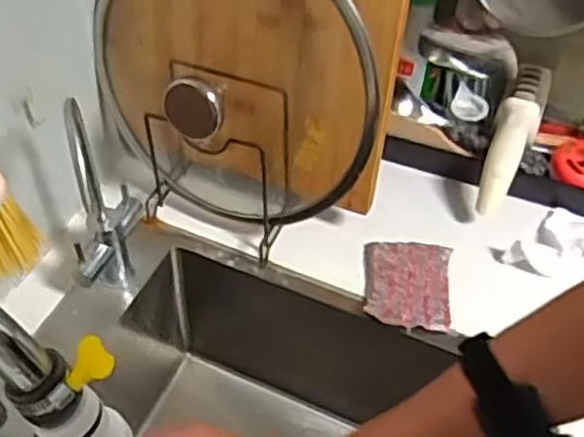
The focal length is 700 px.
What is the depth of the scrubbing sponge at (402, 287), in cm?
71.5
